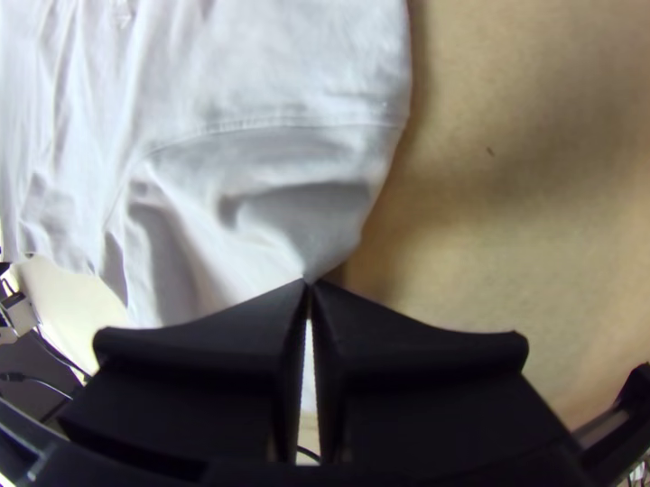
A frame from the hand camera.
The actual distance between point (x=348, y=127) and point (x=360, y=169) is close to 1.6 cm.
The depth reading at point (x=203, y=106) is 11.9 cm.
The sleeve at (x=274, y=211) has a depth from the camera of 12.1 cm.
